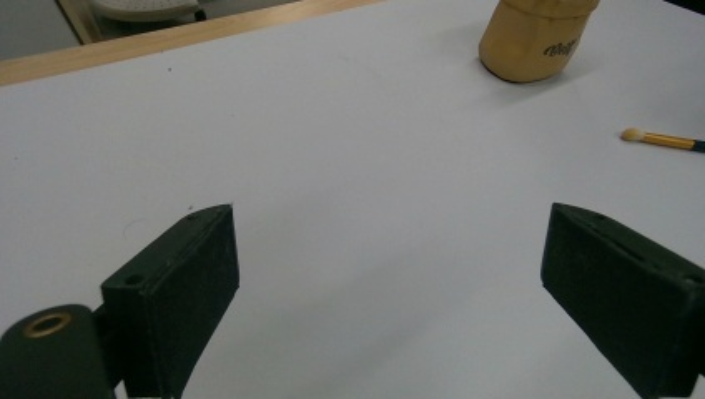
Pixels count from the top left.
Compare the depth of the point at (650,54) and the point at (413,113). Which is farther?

The point at (650,54).

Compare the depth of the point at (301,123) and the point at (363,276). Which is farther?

The point at (301,123).

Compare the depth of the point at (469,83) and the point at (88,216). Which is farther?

The point at (469,83).

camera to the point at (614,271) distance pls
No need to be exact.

~3 inches.

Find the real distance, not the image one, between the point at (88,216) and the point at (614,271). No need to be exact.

~10 inches.

